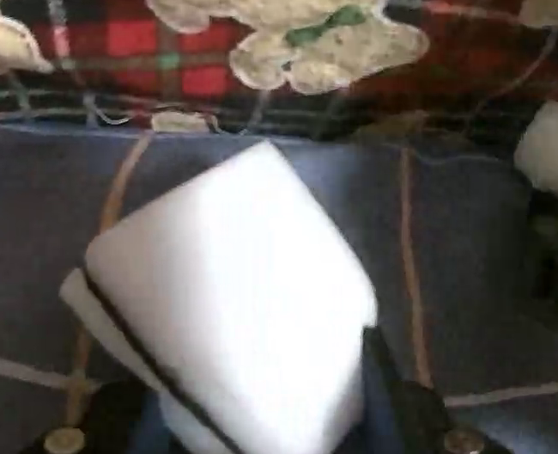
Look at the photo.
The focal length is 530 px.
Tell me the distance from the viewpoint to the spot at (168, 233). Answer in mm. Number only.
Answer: 92
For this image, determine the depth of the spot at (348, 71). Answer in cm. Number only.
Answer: 15.1
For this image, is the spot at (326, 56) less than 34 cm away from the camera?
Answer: yes
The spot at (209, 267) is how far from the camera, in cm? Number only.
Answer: 9.4
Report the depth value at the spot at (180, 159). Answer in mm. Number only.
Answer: 160
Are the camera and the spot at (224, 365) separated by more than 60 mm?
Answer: yes
